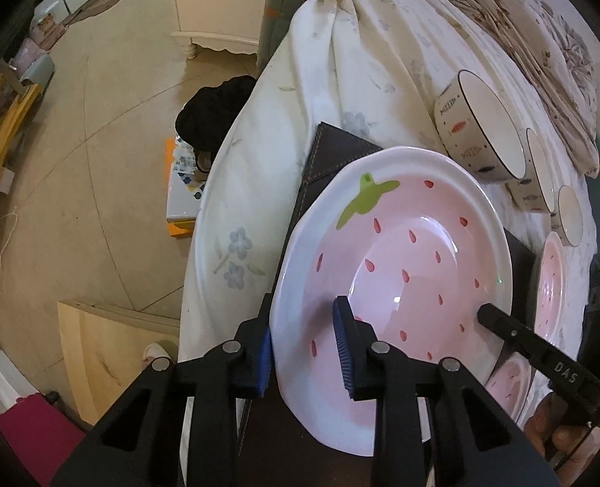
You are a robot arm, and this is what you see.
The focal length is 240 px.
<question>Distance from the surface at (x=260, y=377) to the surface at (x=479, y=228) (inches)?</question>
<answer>7.4</answer>
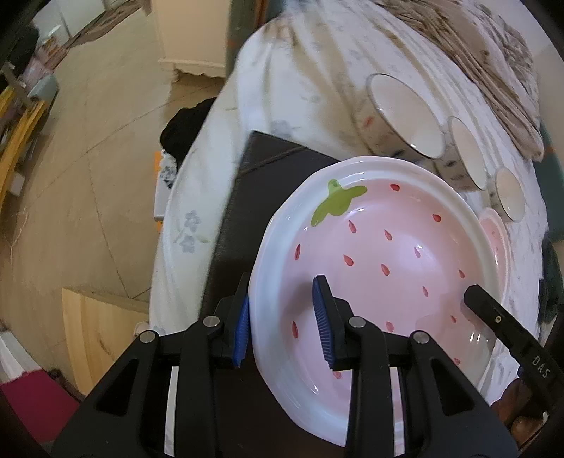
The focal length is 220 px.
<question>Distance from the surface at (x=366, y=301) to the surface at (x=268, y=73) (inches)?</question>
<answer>9.7</answer>
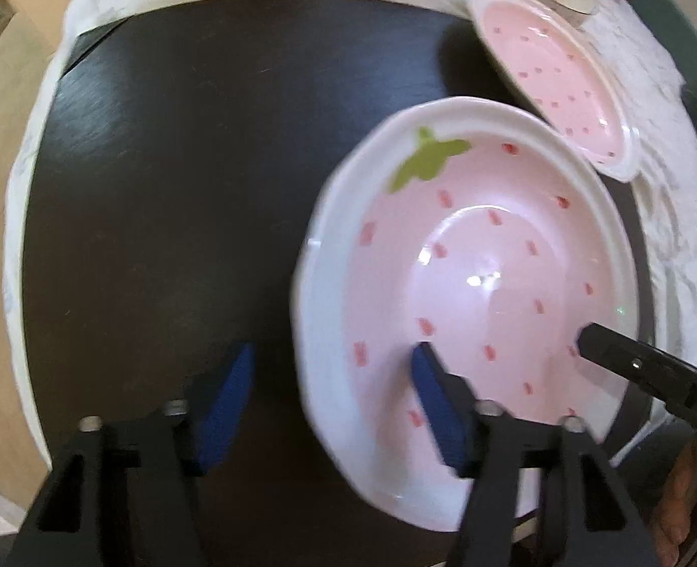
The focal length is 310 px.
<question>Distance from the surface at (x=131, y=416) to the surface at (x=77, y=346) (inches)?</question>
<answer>1.8</answer>
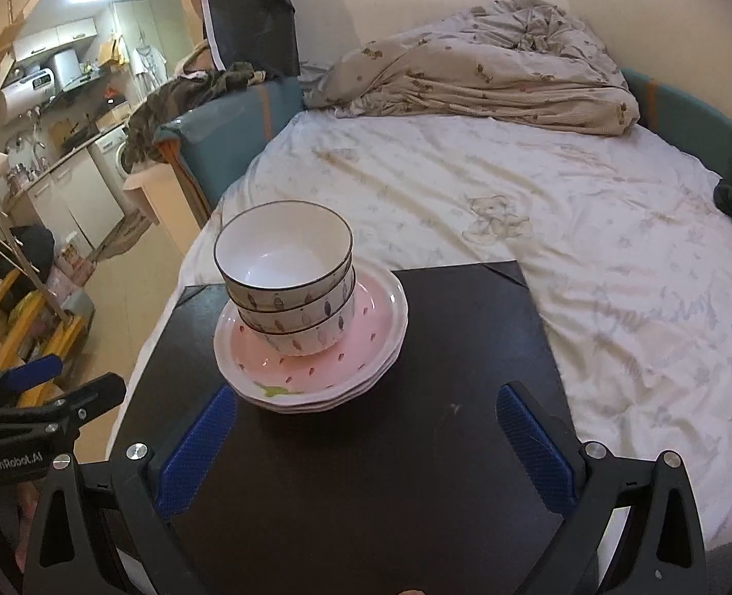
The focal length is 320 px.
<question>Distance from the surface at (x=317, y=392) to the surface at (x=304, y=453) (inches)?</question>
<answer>2.5</answer>
